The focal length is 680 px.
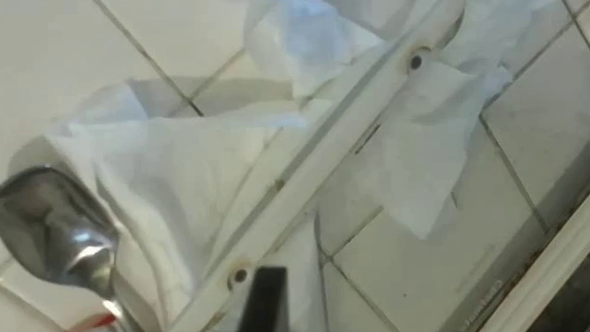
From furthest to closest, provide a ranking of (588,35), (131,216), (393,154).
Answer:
(588,35) > (393,154) > (131,216)

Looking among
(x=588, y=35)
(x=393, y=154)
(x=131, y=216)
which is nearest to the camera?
(x=131, y=216)

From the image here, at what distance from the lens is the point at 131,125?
0.277 meters

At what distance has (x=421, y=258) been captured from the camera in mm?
378

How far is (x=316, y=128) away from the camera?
0.301 m

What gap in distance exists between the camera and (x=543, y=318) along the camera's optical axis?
385 millimetres

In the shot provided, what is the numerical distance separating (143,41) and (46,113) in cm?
4.8

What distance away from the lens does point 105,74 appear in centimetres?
28.5

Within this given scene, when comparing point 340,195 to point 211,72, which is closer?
point 211,72

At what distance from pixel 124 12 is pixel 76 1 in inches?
0.72

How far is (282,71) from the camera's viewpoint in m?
0.295

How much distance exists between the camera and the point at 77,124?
0.277 m

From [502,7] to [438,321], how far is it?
18.8 cm

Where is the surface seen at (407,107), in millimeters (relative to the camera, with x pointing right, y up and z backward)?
(54, 28, -323)

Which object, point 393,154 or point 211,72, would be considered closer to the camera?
point 211,72

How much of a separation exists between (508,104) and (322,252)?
0.132m

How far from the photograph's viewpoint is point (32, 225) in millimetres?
272

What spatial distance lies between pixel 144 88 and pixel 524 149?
0.714ft

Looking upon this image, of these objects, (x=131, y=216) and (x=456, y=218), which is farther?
(x=456, y=218)

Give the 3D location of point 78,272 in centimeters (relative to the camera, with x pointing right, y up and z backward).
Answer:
(-9.0, -4.5, -28.7)

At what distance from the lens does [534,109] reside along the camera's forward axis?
0.380 meters

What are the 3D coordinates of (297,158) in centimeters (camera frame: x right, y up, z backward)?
(0.1, 0.3, -29.8)

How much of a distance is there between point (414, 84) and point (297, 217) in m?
0.081
